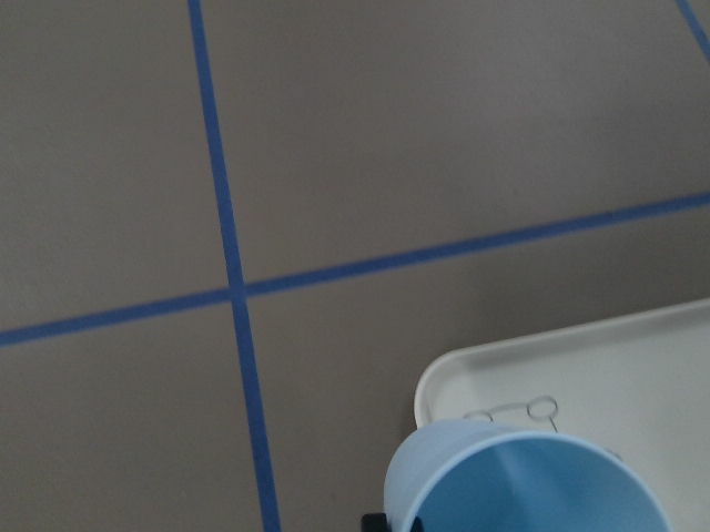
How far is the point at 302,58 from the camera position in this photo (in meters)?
0.409

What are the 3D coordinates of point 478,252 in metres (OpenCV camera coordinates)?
(0.085, -0.012, 0.356)

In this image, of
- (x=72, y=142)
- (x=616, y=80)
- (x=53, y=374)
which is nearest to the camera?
(x=53, y=374)

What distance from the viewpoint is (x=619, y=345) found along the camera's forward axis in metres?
0.333

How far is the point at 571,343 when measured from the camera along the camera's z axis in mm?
330

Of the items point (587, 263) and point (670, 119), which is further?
point (670, 119)

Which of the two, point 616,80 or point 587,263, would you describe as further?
point 616,80

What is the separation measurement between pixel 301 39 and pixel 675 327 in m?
0.347

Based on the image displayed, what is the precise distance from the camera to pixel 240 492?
30.2 cm

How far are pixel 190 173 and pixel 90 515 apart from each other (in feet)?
0.748

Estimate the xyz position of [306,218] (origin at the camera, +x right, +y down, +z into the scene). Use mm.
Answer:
(-34, -35, 363)

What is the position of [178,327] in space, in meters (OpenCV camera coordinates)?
(-0.115, 0.038, 0.334)

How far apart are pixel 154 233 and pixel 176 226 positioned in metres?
0.016

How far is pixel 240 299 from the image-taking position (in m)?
0.342

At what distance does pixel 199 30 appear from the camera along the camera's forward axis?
417 millimetres

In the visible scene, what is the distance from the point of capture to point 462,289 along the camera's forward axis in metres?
0.346

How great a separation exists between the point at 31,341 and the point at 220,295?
12.2 centimetres

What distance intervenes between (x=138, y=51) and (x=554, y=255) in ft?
1.161

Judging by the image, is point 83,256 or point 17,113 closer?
point 83,256

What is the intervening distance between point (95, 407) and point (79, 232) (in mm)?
121

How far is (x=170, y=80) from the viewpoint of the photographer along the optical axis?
1.313ft

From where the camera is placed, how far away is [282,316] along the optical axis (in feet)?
1.110

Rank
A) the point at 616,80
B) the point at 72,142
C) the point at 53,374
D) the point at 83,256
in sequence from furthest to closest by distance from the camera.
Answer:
the point at 616,80 → the point at 72,142 → the point at 83,256 → the point at 53,374
